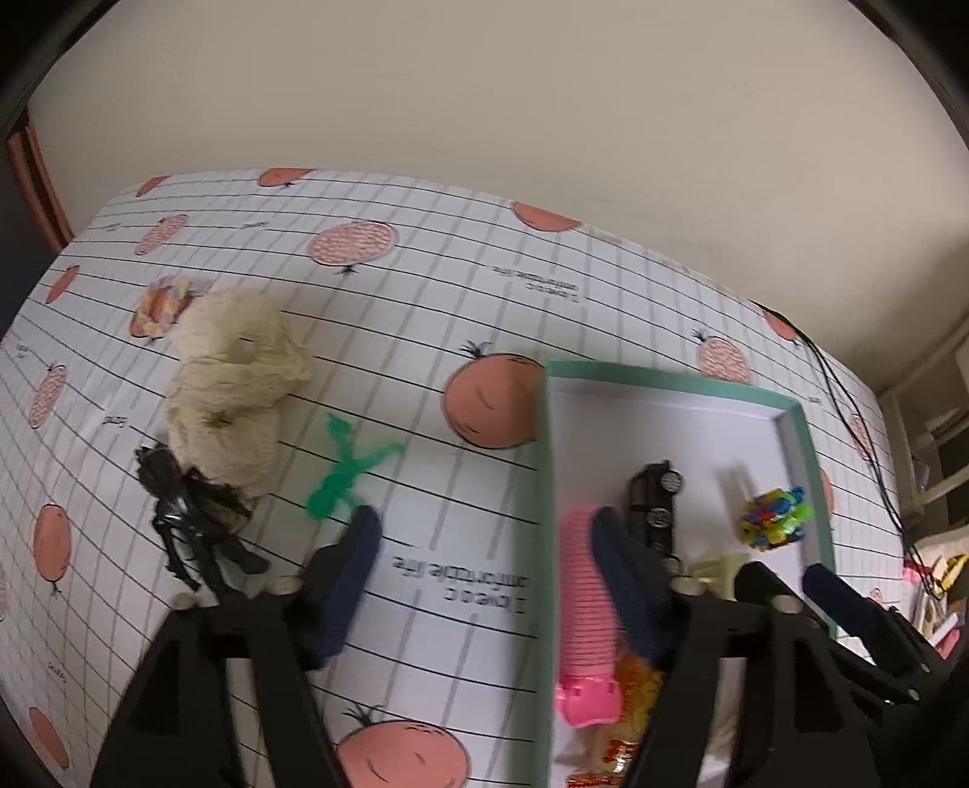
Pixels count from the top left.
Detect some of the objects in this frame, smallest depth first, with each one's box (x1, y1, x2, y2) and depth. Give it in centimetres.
1. pink brush: [555, 507, 622, 728], 12.4 cm
2. black toy figure: [136, 444, 270, 601], 13.9 cm
3. colorful plastic toy: [737, 487, 813, 552], 16.8 cm
4. black toy car: [627, 461, 684, 575], 17.0 cm
5. green toy figure: [306, 414, 404, 520], 17.1 cm
6. cream yarn bundle: [165, 289, 312, 497], 17.2 cm
7. white tray with green rim: [534, 360, 835, 788], 22.5 cm

